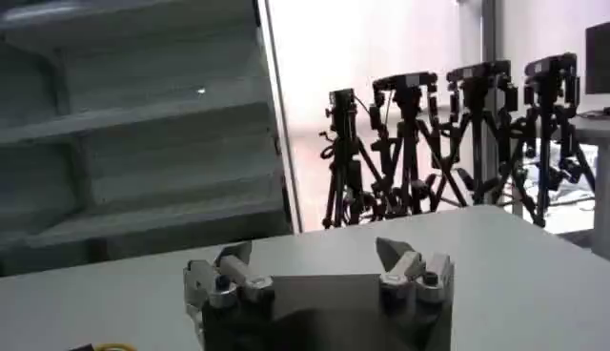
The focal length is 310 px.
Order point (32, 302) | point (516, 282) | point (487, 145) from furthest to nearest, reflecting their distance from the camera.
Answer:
point (487, 145)
point (32, 302)
point (516, 282)

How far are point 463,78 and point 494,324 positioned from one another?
115.9 centimetres

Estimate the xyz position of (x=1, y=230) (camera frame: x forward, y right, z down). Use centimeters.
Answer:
(99.0, -98.5, 16.1)

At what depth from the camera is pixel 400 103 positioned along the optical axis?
1216 millimetres

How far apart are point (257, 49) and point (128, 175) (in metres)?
0.788

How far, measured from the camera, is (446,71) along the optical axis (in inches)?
65.00

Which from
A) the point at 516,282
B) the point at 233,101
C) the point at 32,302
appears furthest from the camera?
the point at 233,101

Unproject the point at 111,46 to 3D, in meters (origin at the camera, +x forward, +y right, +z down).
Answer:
(1.277, -0.817, -0.555)

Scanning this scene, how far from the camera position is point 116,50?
128.4 centimetres

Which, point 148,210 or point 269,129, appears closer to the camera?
point 148,210

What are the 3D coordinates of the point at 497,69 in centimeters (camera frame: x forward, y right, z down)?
(112.9, 69.6, -40.6)

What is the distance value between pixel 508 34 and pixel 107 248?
2.239m

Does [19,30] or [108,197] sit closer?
[19,30]

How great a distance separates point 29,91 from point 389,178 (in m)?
1.404

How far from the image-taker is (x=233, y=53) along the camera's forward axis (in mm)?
1317

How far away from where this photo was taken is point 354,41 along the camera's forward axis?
1.558 meters

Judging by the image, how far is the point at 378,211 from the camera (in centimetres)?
122.6

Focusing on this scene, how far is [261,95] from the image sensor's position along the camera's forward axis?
1.011 metres

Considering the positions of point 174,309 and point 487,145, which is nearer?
point 174,309

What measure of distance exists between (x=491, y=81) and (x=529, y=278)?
1063 mm

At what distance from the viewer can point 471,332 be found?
1.016ft

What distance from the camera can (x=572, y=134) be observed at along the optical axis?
1.187 meters

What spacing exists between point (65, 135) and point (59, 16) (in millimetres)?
485
